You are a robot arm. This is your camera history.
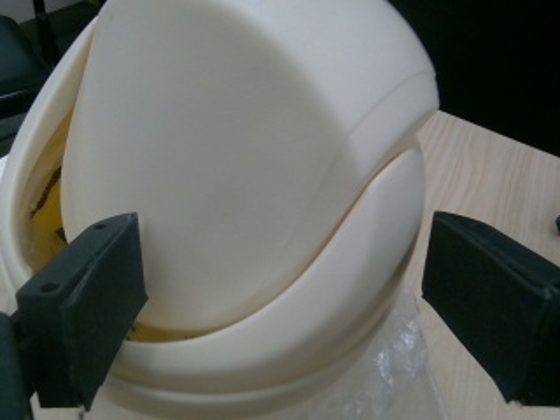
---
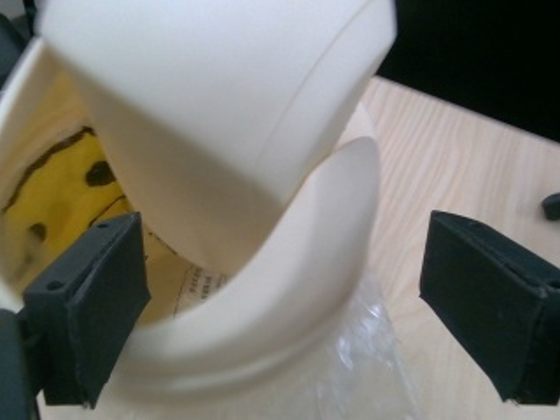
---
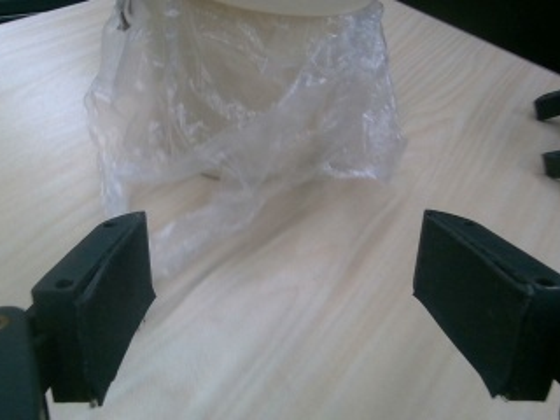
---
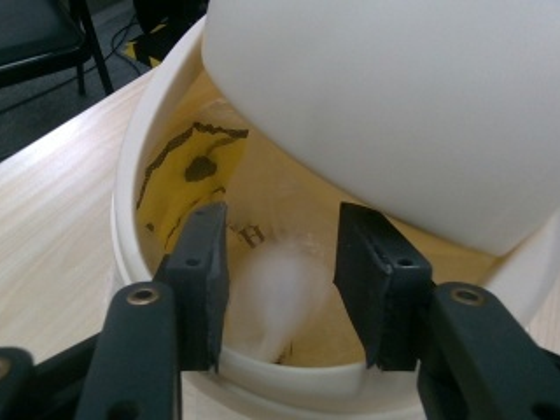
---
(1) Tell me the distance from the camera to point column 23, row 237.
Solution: Around 24.5 centimeters.
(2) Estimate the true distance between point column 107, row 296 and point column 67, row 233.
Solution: Around 5.8 centimeters.
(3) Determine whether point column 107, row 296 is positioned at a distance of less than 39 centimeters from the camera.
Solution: Yes.
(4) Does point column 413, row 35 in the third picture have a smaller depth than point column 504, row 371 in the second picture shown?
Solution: No.
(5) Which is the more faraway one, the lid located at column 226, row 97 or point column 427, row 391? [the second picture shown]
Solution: Point column 427, row 391.
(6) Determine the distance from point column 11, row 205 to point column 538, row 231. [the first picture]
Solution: Around 37.4 centimeters.
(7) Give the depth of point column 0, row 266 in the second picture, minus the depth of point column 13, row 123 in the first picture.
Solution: -109.7 centimeters.
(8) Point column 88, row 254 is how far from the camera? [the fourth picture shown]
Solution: Around 24.6 centimeters.
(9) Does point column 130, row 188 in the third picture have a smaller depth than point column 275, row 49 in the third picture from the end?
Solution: No.
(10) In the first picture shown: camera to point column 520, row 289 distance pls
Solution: Around 7.3 centimeters.
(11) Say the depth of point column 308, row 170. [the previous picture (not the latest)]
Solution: Around 20.9 centimeters.
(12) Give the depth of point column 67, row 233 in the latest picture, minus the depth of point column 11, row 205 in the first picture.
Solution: 14.9 centimeters.
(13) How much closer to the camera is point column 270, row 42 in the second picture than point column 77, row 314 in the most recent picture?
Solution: 14.7 centimeters.
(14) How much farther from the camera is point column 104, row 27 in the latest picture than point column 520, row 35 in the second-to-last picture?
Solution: 86.1 centimeters.
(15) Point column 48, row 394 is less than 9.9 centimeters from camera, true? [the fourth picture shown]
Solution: Yes.
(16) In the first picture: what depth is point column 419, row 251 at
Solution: Around 30.3 centimeters.
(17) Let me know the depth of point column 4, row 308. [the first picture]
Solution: Around 22.1 centimeters.
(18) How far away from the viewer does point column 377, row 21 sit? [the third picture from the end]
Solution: Around 7.9 centimeters.
